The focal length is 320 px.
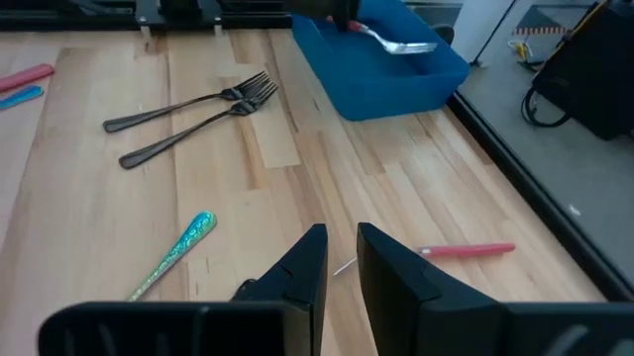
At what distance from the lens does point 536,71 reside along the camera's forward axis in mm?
2321

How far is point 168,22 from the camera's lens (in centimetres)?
47.1

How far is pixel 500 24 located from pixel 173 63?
2312 mm

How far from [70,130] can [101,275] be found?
18.6 centimetres

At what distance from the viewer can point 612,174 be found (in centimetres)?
172.5

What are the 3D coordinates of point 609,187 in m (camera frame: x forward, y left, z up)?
(1.661, -1.545, -0.040)

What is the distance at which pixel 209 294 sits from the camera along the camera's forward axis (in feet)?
0.866

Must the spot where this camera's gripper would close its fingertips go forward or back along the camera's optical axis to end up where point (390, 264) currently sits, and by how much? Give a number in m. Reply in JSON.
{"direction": "back", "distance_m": 0.035}

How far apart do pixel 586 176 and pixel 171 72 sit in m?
2.070

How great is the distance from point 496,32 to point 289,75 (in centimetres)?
222.9

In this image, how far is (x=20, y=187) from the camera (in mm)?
299

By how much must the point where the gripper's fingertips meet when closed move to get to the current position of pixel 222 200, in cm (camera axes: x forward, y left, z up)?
(21.2, 10.4, -0.2)

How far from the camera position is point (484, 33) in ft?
6.823

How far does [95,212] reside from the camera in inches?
11.58

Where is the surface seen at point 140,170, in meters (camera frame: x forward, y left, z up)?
(0.330, 0.181, 0.009)

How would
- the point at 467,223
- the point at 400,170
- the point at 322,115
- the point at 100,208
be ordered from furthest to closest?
the point at 322,115
the point at 400,170
the point at 467,223
the point at 100,208

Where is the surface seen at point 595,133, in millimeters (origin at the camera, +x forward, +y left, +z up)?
(1909, -1692, 282)

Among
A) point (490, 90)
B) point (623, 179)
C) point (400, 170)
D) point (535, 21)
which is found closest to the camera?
point (400, 170)

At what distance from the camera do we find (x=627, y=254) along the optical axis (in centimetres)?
140.5

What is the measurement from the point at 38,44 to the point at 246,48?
279mm

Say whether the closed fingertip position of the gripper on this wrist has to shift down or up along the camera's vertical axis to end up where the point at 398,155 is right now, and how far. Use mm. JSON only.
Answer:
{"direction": "up", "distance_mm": 48}

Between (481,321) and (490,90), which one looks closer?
(481,321)

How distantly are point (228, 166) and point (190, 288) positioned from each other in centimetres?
13.5

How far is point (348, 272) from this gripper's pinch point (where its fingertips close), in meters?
0.198

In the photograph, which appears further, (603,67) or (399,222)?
(603,67)

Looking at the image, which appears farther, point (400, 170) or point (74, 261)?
point (400, 170)

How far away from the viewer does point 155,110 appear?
387mm
